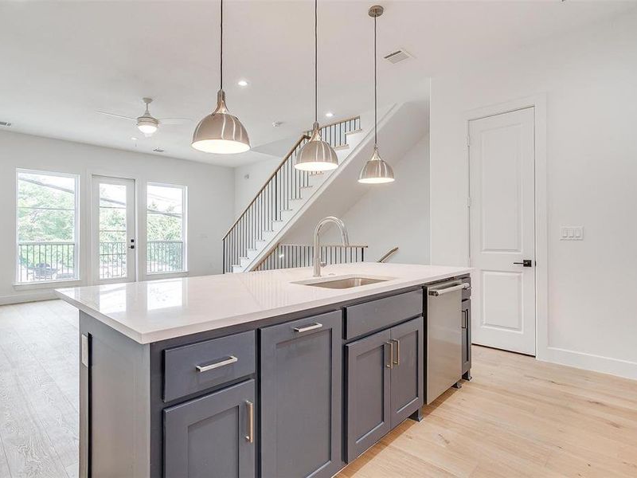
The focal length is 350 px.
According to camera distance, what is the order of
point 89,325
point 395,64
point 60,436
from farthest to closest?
point 395,64 → point 60,436 → point 89,325

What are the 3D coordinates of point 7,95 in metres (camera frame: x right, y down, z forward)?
(-3.88, -1.79, 4.21)

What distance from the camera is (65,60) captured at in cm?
339

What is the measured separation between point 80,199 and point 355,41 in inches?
234

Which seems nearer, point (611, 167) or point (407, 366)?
point (407, 366)

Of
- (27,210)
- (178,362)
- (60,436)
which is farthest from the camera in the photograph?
(27,210)

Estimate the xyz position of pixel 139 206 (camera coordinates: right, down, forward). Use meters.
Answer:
(-3.81, -0.69, 7.28)

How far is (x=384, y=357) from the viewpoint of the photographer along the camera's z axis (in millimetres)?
1859

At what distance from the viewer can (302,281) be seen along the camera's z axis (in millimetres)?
2098

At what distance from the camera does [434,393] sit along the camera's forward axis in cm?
229

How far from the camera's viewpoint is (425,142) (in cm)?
562

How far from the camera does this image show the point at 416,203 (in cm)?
575

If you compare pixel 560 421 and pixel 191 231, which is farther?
pixel 191 231

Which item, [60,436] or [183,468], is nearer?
[183,468]

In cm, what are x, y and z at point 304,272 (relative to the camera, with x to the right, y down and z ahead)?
(-10, 24, 252)

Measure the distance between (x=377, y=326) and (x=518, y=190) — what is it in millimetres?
2487

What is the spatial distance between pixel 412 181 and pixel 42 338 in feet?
17.9

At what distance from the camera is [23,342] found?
3.66 m

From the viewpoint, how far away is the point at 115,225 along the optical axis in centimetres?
701

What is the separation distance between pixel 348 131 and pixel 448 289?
3.91 meters

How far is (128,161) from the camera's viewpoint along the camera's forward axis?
712cm

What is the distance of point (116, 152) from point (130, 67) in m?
4.01

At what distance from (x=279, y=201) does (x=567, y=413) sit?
531 cm
